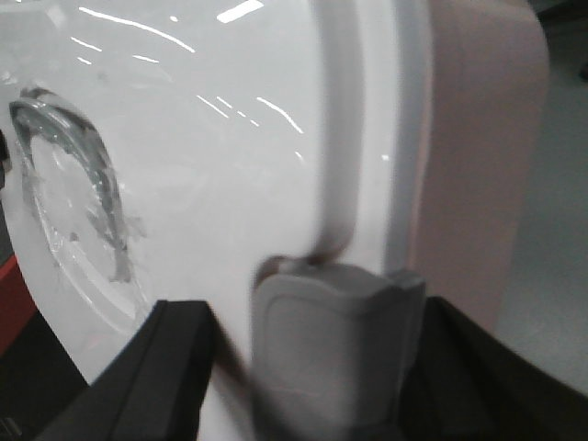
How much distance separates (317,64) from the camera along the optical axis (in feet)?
0.261

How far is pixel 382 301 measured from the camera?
7.8 centimetres

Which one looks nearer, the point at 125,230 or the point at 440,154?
the point at 440,154

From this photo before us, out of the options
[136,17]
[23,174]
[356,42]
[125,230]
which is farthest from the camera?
[23,174]

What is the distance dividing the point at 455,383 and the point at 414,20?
0.064 meters

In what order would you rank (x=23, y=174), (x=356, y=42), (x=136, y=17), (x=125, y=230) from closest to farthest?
(x=356, y=42), (x=136, y=17), (x=125, y=230), (x=23, y=174)

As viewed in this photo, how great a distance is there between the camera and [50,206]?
0.214 meters

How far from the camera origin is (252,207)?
0.321 ft

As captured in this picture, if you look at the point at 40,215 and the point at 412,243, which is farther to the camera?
the point at 40,215

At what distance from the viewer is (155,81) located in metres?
0.111

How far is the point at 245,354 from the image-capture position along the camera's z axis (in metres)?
0.104

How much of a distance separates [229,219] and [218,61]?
35mm

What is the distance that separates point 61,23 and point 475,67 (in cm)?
11.6

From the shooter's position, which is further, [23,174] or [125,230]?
[23,174]

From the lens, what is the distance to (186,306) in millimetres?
102

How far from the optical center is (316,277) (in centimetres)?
8.3

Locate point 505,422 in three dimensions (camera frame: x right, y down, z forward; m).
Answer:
(0.033, 0.034, 0.072)

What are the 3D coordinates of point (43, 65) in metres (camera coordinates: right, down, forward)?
(-0.083, -0.047, 0.154)

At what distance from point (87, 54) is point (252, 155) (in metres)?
0.062

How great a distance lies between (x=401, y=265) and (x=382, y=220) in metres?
0.011

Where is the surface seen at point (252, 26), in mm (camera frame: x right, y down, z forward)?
(-7, -33, 86)

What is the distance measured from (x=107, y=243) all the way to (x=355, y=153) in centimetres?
11.2

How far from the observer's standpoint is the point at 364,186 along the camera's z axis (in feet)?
0.287
